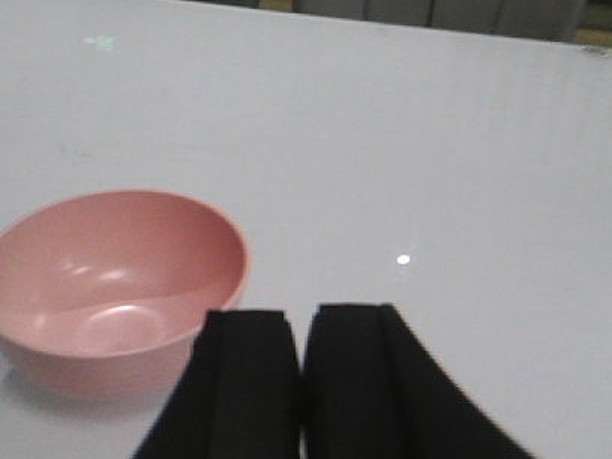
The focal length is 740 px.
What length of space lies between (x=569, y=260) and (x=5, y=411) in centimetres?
35.6

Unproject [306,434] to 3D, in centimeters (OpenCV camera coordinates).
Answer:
(0.0, 2.6, 9.9)

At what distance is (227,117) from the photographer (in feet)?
2.102

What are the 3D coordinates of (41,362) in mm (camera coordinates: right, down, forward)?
(-117, 58, 331)

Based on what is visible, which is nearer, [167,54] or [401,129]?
[401,129]

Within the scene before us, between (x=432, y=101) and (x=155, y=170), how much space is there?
0.285 metres

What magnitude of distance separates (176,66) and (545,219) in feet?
1.266

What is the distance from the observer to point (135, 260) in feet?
1.390

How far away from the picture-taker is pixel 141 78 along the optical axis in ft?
2.285

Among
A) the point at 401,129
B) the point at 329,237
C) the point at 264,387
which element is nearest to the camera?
the point at 264,387

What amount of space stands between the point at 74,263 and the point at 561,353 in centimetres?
27.6

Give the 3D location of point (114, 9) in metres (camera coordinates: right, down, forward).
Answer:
(-0.226, -0.259, 0.848)

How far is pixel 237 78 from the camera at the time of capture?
71.1 cm

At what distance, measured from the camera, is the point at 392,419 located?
97 mm

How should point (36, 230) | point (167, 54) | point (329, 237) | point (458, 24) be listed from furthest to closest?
1. point (458, 24)
2. point (167, 54)
3. point (329, 237)
4. point (36, 230)

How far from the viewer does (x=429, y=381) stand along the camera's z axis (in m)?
0.098

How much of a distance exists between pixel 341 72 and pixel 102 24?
0.280 metres

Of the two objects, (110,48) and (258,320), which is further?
(110,48)

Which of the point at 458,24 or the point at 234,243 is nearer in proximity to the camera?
the point at 234,243

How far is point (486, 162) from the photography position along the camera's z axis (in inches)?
23.88

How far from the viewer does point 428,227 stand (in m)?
0.523

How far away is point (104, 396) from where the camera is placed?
0.349 m
